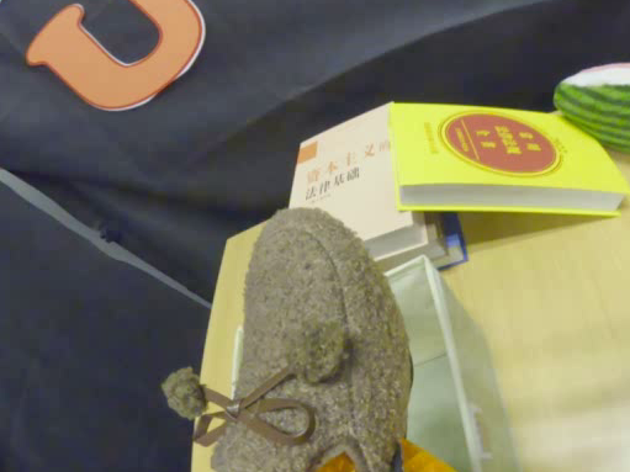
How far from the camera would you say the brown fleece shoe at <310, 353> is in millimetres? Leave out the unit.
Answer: 130
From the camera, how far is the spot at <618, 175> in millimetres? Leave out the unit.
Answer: 353
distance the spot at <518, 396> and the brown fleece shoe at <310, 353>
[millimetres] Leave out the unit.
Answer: 289
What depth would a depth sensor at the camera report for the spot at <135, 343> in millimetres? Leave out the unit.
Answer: 836
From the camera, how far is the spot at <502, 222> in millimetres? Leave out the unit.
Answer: 463
